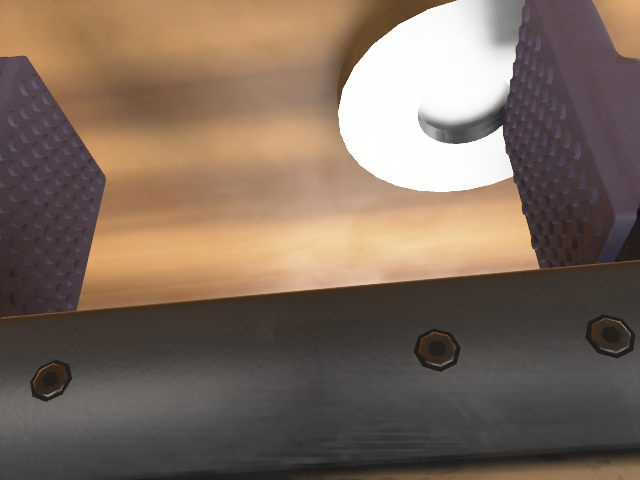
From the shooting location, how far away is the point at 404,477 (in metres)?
0.058

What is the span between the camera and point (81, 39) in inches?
5.48

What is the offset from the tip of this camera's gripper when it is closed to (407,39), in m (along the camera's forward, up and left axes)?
(0.005, 0.014, -0.027)

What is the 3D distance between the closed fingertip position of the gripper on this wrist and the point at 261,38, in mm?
22

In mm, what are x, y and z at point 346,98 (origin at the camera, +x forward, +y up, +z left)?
(146, 35, -6)

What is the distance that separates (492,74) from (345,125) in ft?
0.123

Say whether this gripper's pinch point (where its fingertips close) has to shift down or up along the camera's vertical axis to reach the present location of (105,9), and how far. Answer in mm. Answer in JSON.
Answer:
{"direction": "up", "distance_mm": 21}

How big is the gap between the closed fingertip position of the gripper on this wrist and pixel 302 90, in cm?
2.8

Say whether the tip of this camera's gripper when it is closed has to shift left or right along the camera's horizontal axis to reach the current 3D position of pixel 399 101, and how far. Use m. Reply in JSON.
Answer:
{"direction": "right", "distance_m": 0.027}

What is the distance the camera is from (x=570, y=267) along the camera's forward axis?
68 millimetres

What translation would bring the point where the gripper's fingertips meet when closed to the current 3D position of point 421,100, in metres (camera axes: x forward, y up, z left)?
(0.020, 0.004, -0.033)

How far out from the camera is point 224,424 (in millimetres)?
62

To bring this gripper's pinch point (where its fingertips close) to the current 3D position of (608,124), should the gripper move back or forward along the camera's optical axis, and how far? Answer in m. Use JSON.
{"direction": "back", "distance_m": 0.041}

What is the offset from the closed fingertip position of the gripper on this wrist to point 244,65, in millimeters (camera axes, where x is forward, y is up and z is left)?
(19, 12, 11)

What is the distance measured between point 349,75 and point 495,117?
4.4 cm

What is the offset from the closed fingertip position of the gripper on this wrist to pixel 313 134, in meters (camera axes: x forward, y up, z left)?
(0.039, -0.001, -0.006)

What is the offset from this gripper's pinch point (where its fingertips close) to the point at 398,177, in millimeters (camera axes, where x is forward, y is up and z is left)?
(43, -13, -30)

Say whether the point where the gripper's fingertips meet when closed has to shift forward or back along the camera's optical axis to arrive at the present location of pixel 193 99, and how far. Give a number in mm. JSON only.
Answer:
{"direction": "forward", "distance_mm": 28}

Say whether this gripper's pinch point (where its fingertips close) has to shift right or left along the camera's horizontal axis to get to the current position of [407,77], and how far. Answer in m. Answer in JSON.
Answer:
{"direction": "right", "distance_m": 0.028}

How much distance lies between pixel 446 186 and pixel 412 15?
0.194 feet
